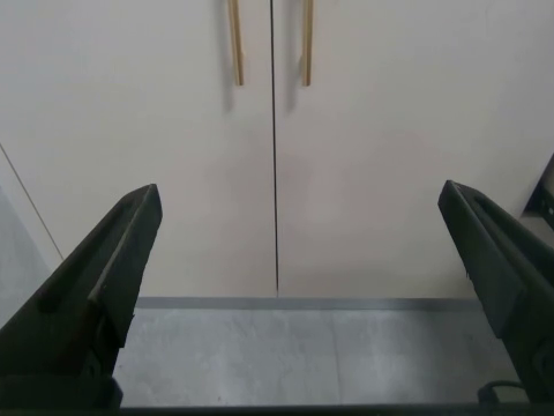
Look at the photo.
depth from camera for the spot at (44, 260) 73.6 centimeters
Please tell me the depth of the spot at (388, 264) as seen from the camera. 74.3 centimeters
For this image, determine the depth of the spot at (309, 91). 51.7 centimeters
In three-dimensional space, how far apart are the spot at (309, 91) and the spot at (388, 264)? 39.0 centimeters
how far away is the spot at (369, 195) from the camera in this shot 63.3 centimeters
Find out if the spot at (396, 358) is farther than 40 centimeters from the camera yes
